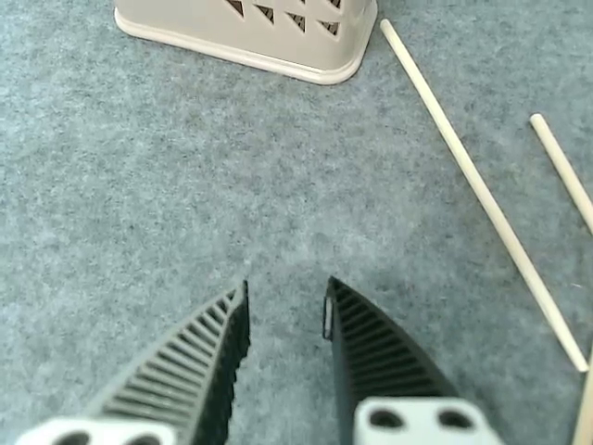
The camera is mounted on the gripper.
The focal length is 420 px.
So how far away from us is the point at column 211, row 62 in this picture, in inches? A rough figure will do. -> 9 in.
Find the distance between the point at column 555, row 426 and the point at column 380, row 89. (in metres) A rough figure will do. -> 0.17 m.
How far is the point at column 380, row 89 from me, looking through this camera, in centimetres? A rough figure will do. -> 22 cm.
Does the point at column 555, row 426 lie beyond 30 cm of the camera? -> No.
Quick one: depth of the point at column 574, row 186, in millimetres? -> 192 mm.
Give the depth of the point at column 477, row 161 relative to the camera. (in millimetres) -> 202 mm.
